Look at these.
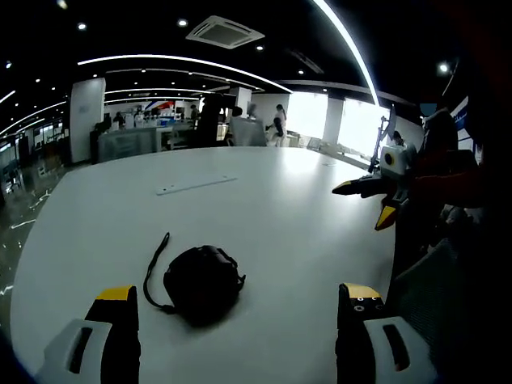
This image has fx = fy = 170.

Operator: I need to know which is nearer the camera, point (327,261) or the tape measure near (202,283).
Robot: the tape measure near (202,283)
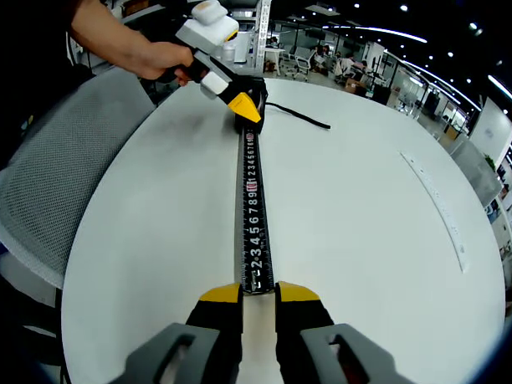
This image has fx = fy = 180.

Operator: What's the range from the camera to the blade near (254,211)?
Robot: roughly 6.4 in
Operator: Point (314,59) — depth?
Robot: roughly 156.1 in
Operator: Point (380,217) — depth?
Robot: roughly 7.3 in
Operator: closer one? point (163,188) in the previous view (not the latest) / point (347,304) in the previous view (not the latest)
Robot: point (347,304) in the previous view (not the latest)
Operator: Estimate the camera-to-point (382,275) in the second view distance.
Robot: roughly 5.3 in
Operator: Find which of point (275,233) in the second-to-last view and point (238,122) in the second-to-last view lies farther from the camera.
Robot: point (238,122) in the second-to-last view
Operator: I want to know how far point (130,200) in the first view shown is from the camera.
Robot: roughly 14.6 in
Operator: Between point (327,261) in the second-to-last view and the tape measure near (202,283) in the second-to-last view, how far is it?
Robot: roughly 9.6 in
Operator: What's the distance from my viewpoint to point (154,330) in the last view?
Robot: roughly 3.7 in
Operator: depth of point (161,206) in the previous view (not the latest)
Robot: roughly 14.8 in
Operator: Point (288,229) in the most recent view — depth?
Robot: roughly 6.7 in
